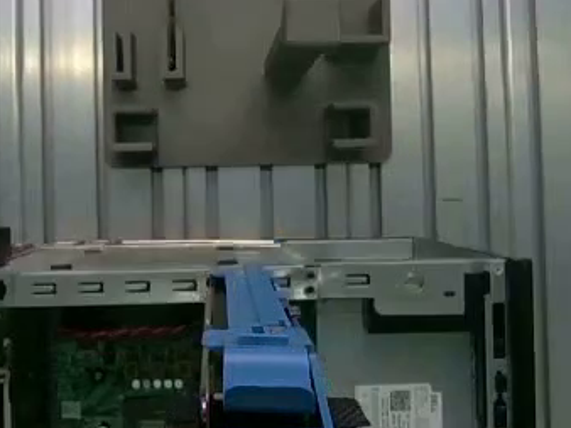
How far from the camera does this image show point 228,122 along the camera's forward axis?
47.9 cm

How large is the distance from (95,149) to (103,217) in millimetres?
50

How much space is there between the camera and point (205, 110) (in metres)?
0.48

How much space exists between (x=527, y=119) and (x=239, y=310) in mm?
379

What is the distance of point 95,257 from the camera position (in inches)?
14.59

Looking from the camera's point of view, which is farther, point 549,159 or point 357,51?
point 549,159

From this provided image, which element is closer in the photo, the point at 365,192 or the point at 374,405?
the point at 374,405

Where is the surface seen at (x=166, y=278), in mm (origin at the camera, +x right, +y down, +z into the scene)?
(-56, 30, 313)

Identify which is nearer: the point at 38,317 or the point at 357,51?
the point at 38,317

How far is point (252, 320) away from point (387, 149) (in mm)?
328

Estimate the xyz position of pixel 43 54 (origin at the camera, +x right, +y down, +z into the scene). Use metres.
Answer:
(-0.178, -0.117, 0.472)

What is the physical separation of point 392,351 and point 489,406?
51 mm

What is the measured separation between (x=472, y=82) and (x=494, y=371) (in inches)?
9.54

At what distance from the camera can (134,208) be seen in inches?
18.85

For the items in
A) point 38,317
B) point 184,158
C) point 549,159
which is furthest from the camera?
point 549,159

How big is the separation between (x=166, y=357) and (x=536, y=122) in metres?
0.32

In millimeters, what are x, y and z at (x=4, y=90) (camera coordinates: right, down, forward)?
(-205, -90, 467)

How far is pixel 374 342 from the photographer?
34.0 cm

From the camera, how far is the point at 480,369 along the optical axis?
13.38 inches

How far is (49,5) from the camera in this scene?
46.9 centimetres

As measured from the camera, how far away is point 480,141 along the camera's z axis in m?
0.51

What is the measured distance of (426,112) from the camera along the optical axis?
1.648ft

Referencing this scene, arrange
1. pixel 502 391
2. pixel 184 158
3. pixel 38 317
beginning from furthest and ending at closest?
pixel 184 158 > pixel 38 317 > pixel 502 391
